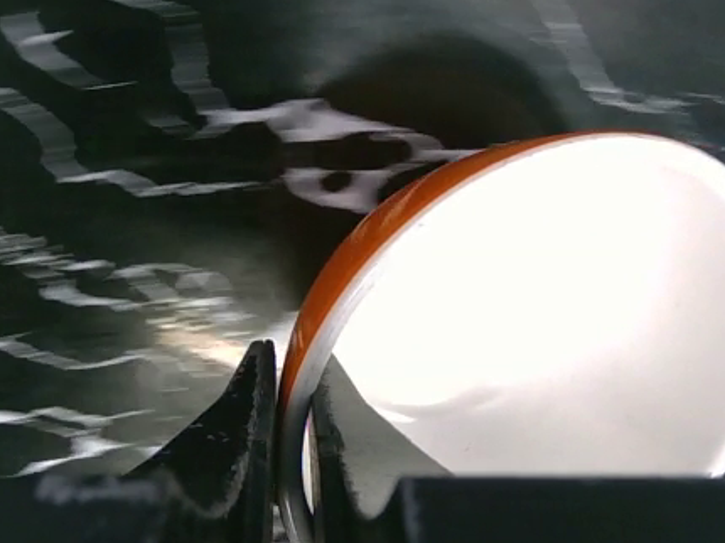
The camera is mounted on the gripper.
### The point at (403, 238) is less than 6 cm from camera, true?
no

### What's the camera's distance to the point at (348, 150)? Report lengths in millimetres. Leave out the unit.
174

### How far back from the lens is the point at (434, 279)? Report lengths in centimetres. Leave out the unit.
17.3

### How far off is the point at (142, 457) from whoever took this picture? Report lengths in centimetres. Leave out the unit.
19.7

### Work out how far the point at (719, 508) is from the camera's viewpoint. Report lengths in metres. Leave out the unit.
0.035

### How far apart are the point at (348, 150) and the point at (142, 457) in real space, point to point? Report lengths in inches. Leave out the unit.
4.4

